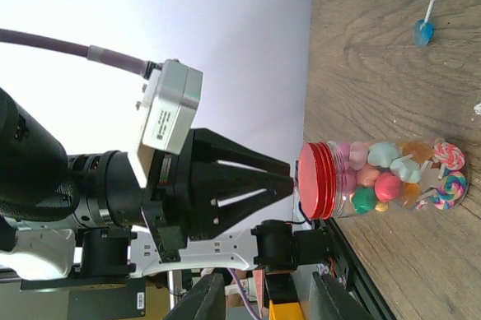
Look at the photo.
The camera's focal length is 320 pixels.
For the lid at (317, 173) to be centred across the width of the image, it must move to the left.
Horizontally, the jar falls on this side of the gripper in the photo: right
